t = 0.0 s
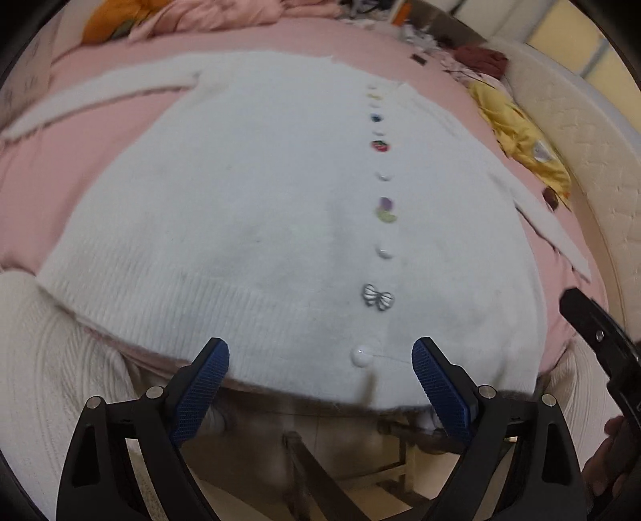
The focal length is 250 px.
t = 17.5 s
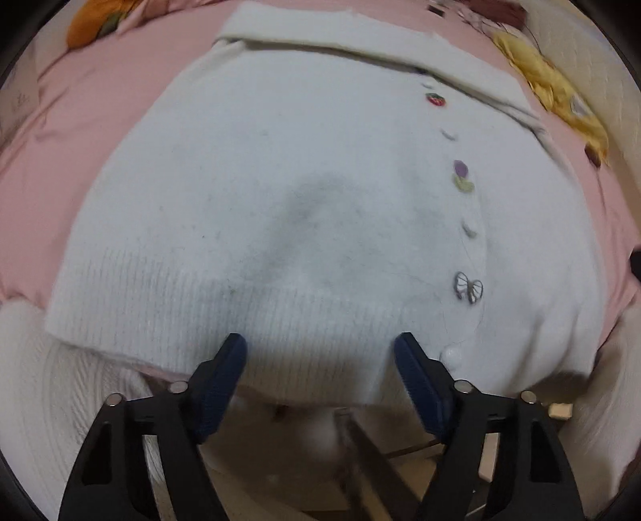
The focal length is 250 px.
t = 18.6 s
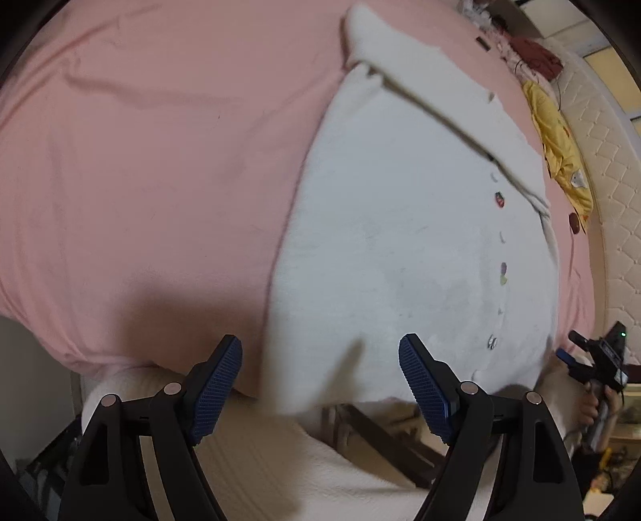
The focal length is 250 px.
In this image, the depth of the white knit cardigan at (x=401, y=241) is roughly 173 millimetres.
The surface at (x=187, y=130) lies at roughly 127 millimetres from the camera.
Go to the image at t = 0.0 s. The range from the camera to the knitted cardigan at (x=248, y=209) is 169 millimetres.
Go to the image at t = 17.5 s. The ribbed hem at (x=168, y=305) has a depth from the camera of 99 millimetres.
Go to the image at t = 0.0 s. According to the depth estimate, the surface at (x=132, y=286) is 123 millimetres from the camera.
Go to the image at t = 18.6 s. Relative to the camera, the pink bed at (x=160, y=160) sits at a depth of 120 millimetres.
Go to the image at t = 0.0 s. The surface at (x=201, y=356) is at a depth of 90 millimetres.
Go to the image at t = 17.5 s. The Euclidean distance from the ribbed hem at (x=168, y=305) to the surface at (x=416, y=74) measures 300 millimetres.
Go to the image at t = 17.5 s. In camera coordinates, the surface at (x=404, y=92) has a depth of 165 millimetres.
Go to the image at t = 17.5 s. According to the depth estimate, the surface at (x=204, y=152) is 123 millimetres from the camera.
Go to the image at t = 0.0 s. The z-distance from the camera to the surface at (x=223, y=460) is 444 millimetres.
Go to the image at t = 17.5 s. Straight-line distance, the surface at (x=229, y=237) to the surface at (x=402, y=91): 191 millimetres.
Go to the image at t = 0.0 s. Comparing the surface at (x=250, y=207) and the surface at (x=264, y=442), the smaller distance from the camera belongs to the surface at (x=250, y=207).
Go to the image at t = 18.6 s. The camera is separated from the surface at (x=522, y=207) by 275 millimetres.
